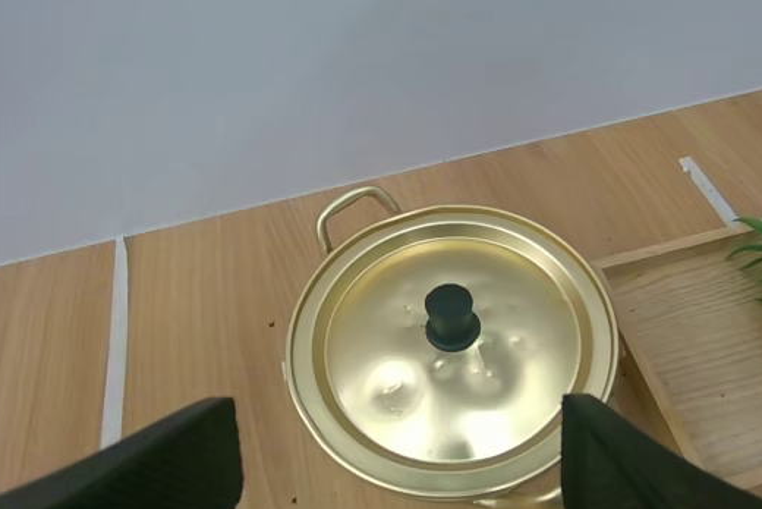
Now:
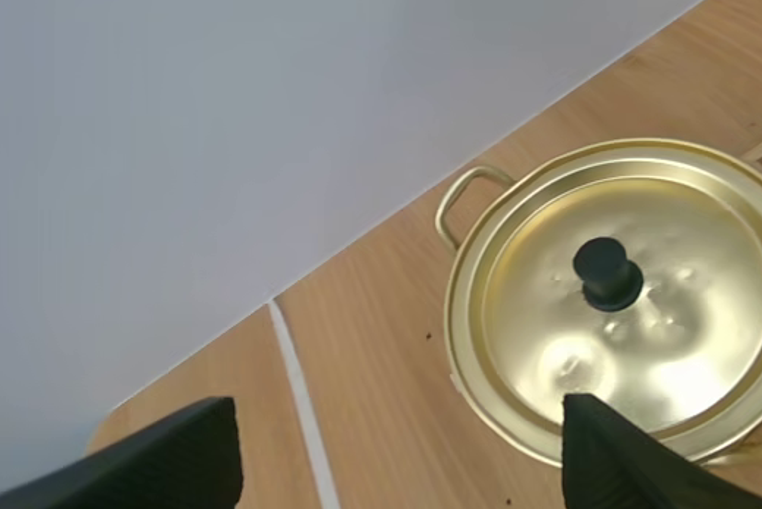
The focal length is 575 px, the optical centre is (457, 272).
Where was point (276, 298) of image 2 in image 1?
[126, 238]
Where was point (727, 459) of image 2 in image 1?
[495, 503]
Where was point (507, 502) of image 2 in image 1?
[292, 500]
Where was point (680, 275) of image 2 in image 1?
[510, 339]
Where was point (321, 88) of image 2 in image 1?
[254, 59]
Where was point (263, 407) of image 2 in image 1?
[70, 341]
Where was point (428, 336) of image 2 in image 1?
[271, 324]
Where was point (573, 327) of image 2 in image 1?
[407, 354]
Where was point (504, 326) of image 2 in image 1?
[347, 335]
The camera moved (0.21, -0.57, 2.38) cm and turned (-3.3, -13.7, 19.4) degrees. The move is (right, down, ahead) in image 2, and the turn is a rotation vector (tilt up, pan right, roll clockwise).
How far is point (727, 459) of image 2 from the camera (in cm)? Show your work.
In image 1: (495, 503)
Lens distortion: small
With the camera's turn undone = (495, 503) rotated by (3.3, 13.7, -19.4) degrees = (707, 428)
Shift in y = 428 - 459 = -31 px
Pixels from centre = 428 - 272 = 156 px
Depth = (focal length × move down - pixels from centre × move ahead) / shift = (575 × (-0.57) - 156 × 2.38) / (-31) = (-327.75 - 371.28) / (-31) = -699.03 / (-31) = 22.5 cm
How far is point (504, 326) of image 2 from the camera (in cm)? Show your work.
In image 1: (347, 335)
Lens distortion: small
With the camera's turn undone = (347, 335) rotated by (3.3, 13.7, -19.4) degrees = (505, 311)
Shift in y = 311 - 326 = -15 px
Pixels from centre = 311 - 272 = 39 px
Depth = (focal length × move down - pixels from centre × move ahead) / shift = (575 × (-0.57) - 39 × 2.38) / (-15) = (-327.75 - 92.82) / (-15) = -420.57 / (-15) = 28.0 cm
